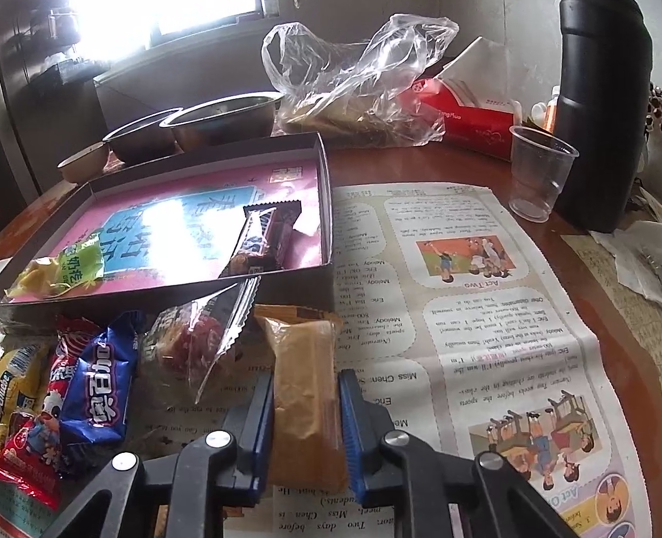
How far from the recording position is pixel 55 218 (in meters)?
0.249

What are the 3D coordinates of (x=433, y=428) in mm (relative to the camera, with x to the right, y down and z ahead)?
(45, 67, 117)

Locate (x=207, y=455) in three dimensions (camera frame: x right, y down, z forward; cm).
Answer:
(-3.1, 4.7, 6.4)

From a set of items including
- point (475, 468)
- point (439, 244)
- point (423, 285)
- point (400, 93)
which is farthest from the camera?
point (400, 93)

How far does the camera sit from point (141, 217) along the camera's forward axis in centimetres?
26.2

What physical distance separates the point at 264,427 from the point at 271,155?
0.974 ft

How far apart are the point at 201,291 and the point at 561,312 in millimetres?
208

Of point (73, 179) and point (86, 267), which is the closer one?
point (86, 267)

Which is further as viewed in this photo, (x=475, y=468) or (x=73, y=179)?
(x=73, y=179)

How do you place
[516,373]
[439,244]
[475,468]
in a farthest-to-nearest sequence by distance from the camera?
[439,244] → [516,373] → [475,468]

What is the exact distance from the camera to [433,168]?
32.5 centimetres

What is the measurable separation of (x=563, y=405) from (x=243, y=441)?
0.491ft

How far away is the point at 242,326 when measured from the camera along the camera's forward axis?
117mm

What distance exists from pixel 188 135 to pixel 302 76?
0.552 ft

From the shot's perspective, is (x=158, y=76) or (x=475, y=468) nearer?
(x=475, y=468)

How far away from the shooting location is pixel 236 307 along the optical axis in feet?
0.404

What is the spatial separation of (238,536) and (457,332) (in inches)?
5.55

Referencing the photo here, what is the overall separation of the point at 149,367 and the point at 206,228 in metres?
0.147

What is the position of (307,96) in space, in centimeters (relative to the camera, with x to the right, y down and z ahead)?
(-2.7, -22.8, 36.8)

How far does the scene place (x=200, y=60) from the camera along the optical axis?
102.0cm

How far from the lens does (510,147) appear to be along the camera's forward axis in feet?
1.097

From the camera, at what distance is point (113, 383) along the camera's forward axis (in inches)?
3.68

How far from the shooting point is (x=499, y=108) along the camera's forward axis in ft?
1.060
